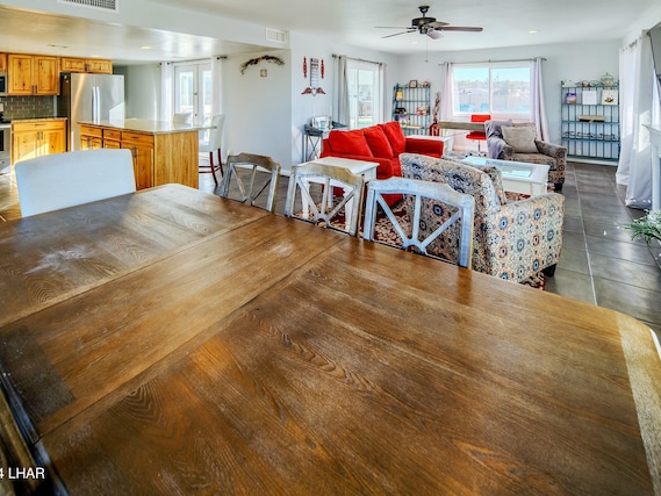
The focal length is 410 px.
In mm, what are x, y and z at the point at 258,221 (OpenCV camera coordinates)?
(-311, -116, 1774)

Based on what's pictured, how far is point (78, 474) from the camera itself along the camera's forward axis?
23.8 inches

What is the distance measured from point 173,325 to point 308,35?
262 inches

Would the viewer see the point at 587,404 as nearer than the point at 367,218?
Yes

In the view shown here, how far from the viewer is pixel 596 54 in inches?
299

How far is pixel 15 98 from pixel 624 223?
9178 mm

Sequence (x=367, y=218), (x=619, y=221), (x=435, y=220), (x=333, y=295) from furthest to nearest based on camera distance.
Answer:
(x=619, y=221), (x=435, y=220), (x=367, y=218), (x=333, y=295)

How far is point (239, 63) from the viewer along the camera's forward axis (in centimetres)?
710

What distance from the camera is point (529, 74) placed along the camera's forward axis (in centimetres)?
831

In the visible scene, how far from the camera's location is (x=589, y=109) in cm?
784

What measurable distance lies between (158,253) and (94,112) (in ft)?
23.5

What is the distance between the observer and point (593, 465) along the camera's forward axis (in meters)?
0.61

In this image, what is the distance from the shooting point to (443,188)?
1474mm

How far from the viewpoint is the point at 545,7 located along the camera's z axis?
4752mm

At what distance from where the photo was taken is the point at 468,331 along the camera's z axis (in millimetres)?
956

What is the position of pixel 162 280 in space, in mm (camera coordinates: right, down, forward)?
(-500, 97, 1220)

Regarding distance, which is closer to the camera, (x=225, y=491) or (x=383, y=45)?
(x=225, y=491)

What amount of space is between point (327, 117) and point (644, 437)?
716 centimetres

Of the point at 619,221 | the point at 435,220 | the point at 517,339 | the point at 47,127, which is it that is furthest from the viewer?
the point at 47,127

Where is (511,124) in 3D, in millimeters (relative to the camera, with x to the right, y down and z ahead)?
(2990, -2031, 6732)

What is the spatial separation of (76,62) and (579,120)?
9.59m

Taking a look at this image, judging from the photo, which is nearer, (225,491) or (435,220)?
(225,491)

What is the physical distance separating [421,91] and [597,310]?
31.0 ft
